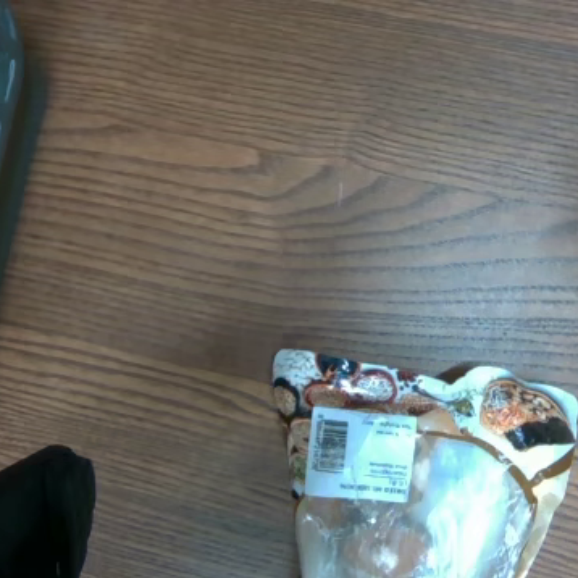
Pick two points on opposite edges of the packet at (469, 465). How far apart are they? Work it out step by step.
Real size ≈ 13.2 cm
Endpoints: (289, 465), (570, 465)
Size in the image = 570 - 289 = 281 px
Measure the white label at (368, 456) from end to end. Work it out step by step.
Real size ≈ 4.8 cm
Endpoints: (308, 450), (411, 461)
Size in the image = √((411 - 308)² + (461 - 450)²) = 104 px
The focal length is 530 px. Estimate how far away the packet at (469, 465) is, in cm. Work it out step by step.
Depth = focal length · real size / size in the image = 530 · 13.2 / 281 = 24.9 cm
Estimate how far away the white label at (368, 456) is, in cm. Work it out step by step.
Depth = focal length · real size / size in the image = 530 · 4.8 / 104 = 24.5 cm
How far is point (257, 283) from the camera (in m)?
0.283
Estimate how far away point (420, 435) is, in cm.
24.7
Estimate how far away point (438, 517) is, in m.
0.248
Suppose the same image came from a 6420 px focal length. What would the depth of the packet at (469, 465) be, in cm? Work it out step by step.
Depth = focal length · real size / size in the image = 6420 · 13.2 / 281 = 301.6 cm
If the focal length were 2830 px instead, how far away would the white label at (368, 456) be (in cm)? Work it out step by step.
Depth = focal length · real size / size in the image = 2830 · 4.8 / 104 = 130.6 cm
